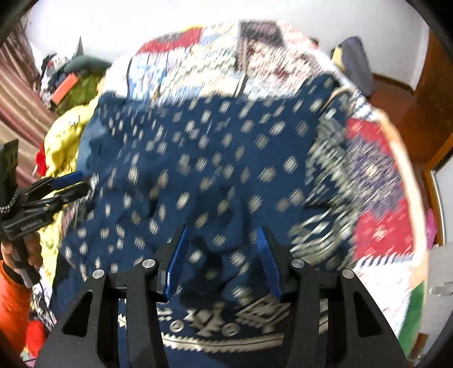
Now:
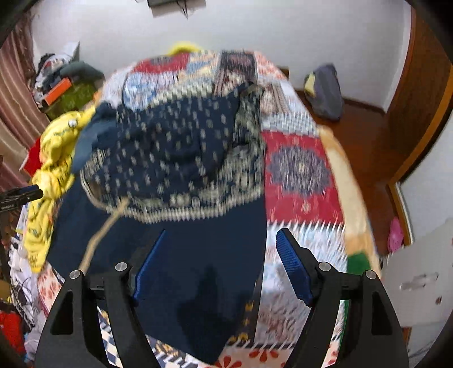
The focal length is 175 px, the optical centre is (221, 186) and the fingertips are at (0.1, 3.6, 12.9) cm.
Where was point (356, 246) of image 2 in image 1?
[419, 276]
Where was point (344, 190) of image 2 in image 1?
[413, 199]
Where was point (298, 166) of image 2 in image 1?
[368, 169]
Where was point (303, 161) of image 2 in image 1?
[373, 164]
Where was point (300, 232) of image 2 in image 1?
[370, 271]
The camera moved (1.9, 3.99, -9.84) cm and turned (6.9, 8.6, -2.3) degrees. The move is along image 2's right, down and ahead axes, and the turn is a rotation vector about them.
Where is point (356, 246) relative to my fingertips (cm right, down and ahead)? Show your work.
In image 1: (419, 276)
Lens distortion: too large to triangulate
Depth ~ 19.8 cm
Right of the camera ~ 20.8 cm
Down from the camera ~ 9.1 cm
Offset = (right, down, depth) - fingertips = (20.8, 9.1, 19.8) - (0.1, 3.6, 12.9) = (20.7, 5.5, 6.9) cm
Between the fingers? no
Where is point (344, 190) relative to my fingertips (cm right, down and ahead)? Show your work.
In image 1: (413, 199)
Lens distortion: too large to triangulate
Depth ~ 26.1 cm
Right of the camera ~ 22.4 cm
Down from the camera ~ 0.6 cm
Offset = (right, down, depth) - fingertips = (22.4, 0.6, 26.1) - (0.1, 3.6, 12.9) = (22.3, -3.0, 13.2) cm
Between the fingers? no
